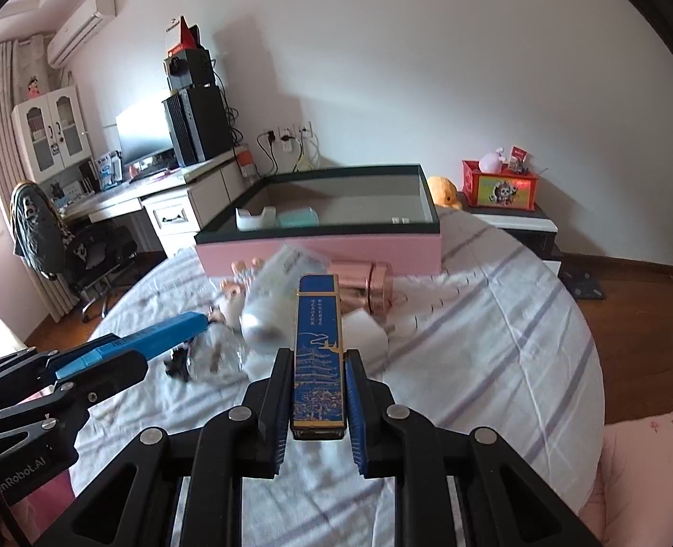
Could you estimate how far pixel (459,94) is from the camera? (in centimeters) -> Roughly 107.2 cm from the viewpoint.
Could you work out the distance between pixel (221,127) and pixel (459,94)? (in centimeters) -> Somewhere around 113.8 cm.
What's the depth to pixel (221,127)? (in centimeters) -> 123.2 cm.
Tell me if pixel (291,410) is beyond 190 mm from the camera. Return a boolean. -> false
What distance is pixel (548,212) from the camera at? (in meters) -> About 1.244 m.
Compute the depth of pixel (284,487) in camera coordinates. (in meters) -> Roughly 0.135 m.
